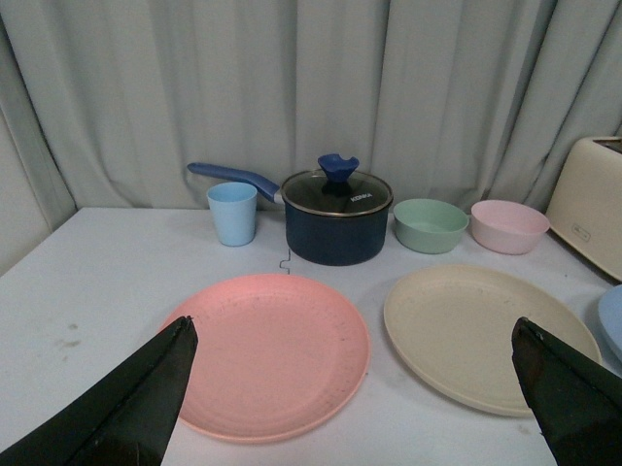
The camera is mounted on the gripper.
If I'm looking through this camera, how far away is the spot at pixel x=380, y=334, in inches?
About 18.0 inches.
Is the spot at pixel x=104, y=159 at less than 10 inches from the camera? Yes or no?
No.
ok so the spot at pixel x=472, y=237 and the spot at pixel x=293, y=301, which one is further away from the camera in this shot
The spot at pixel x=472, y=237.
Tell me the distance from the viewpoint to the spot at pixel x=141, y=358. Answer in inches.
About 3.2 inches.
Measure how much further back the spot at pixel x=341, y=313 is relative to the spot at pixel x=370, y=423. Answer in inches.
About 4.1 inches.
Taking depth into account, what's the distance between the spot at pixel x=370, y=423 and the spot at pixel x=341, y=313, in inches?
About 5.3 inches.
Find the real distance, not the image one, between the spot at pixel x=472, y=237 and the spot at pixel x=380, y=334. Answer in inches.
About 11.7 inches.
